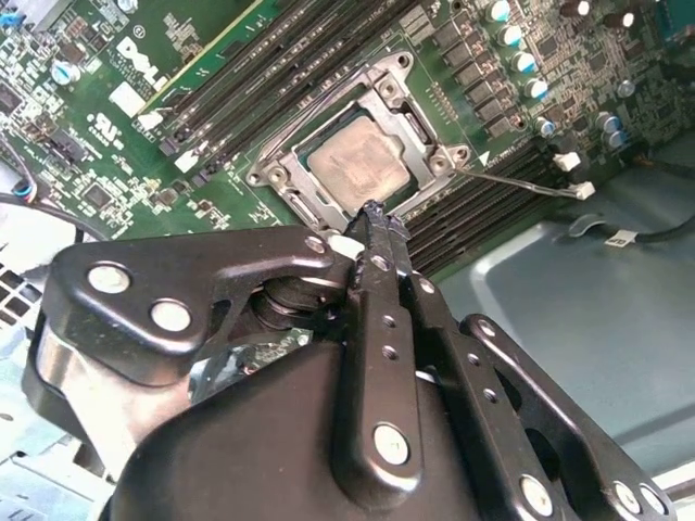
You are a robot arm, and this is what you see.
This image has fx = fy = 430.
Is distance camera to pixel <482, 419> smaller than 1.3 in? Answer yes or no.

no

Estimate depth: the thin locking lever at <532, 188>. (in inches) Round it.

approximately 9 in

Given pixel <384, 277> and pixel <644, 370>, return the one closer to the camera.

pixel <384, 277>

